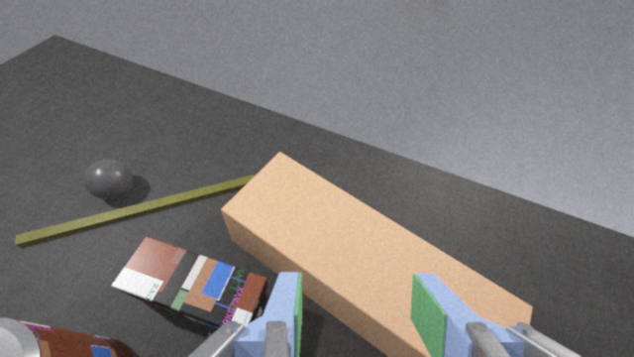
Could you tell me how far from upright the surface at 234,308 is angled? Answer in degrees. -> 90
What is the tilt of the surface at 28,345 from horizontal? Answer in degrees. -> 45
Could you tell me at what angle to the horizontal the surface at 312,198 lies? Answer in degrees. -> 0
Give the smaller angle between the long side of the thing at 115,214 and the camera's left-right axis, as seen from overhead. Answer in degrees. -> 22
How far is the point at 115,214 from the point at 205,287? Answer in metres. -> 0.15
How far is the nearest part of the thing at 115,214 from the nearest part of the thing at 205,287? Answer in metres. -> 0.06
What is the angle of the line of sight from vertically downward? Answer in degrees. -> 35
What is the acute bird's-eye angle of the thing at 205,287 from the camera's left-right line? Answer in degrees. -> 17
